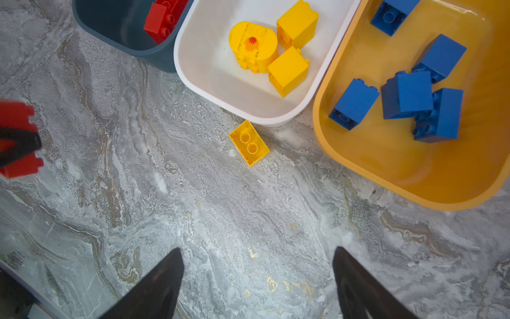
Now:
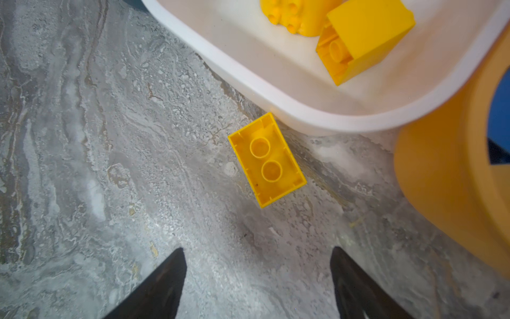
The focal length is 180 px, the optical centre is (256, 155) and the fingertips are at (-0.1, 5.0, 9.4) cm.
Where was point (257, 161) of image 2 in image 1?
[244, 145]
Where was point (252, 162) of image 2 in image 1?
[242, 145]
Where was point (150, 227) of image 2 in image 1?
[193, 191]
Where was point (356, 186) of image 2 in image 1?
[299, 149]
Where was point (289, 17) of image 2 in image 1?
[251, 66]
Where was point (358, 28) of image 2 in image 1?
[282, 72]
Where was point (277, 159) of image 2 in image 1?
[254, 142]
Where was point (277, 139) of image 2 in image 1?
[253, 132]
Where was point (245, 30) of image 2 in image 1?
[229, 74]
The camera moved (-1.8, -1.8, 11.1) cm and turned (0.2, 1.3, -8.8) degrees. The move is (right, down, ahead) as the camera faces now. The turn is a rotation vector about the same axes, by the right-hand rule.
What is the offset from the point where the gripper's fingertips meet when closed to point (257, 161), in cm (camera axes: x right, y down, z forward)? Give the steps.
In image 1: (244, 145)
Lens distortion: small
Corrected for the turn = (244, 145) rotated by (-0.2, -1.3, 8.8) degrees = (242, 144)
Shift in y = 144 - 161 = -17 px
Pixels from centre = 144 - 155 = -11 px
Depth = (focal length · move down - pixels from centre · move ahead) / shift = (180 · (-1.8) - (-11) · 11.1) / (-17) = (-324 - (-122.1)) / (-17) = -201.9 / (-17) = 11.9 cm
Right of the camera = (x - centre x) · depth / focal length = (257 - 256) · 11.9 / 180 = 0.1 cm
Down from the camera = (y - centre y) · depth / focal length = (161 - 155) · 11.9 / 180 = 0.4 cm
Offset = (right, down, depth) - fingertips = (0.1, 0.4, 11.9) - (-0.1, 5.0, 9.4) = (0.2, -4.6, 2.5) cm
Would the fingertips close on that exact spot? no
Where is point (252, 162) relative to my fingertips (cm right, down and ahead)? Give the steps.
In image 1: (242, 145)
Lens distortion: small, but non-square pixels can throw off triangulation
Depth ≈ 11.4 cm
Right of the camera = (x - centre x) · depth / focal length = (252 - 256) · 11.4 / 180 = -0.3 cm
Down from the camera = (y - centre y) · depth / focal length = (162 - 155) · 11.4 / 180 = 0.4 cm
Offset = (right, down, depth) - fingertips = (-0.3, 0.4, 11.4) - (-0.1, 5.0, 9.4) = (-0.2, -4.6, 2.0) cm
Would the fingertips close on that exact spot? no
